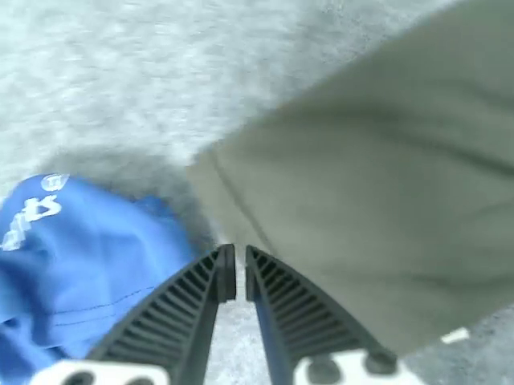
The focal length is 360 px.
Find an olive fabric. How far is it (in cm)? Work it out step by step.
Location: (373, 182)
Endpoints: (340, 72), (484, 315)
Span in pixels = √((484 - 340)² + (315 - 72)²) = 282 px
Physical span ≈ 16.0 cm
Distance = focal length × physical span / span in pixels = 360 × 16.0 / 282 = 20.4 cm
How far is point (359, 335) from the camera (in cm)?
8.4
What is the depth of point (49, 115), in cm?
22.7
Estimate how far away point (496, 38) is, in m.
0.191
